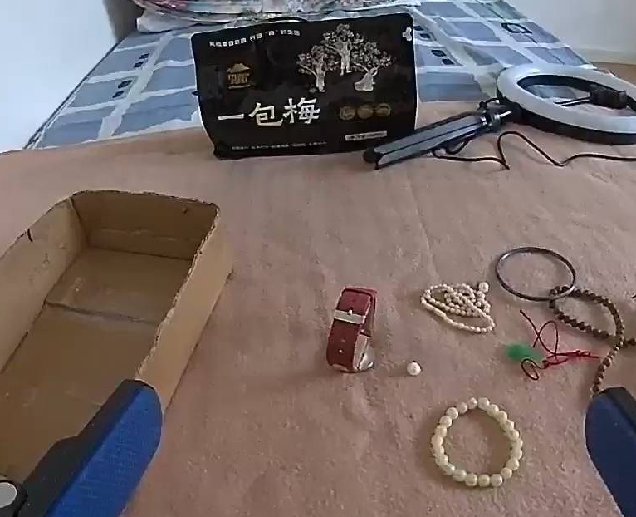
From the viewpoint of this photo, point (354,320) is 32 cm away.
From where the picture was taken, point (265,441) is about 31 cm away.
As the crow flies, point (149,515) to point (562,380) is 29 cm.
The z-distance from the camera to point (191,113) is 70 cm.
The estimated distance from point (487,24) to point (354,320) is 99 cm.
The direct distance between point (265,441) and point (191,113) works out to 52 cm.
From the viewpoint of this photo, point (487,24) is 104 cm away.
Looking through the camera, point (534,280) is about 40 cm away.
